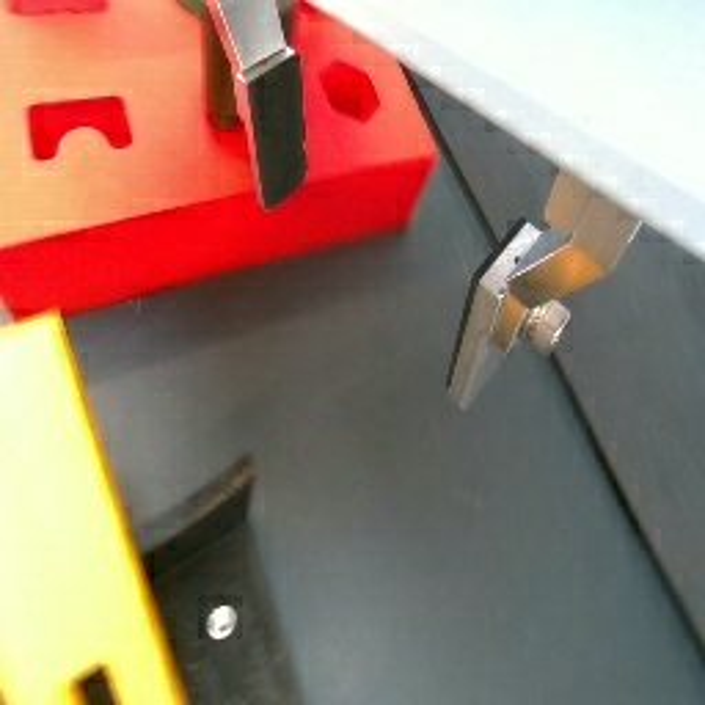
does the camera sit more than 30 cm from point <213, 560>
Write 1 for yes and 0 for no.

0

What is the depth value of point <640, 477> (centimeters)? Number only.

25

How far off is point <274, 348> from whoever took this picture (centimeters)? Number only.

24

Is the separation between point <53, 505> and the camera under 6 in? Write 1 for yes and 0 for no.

1

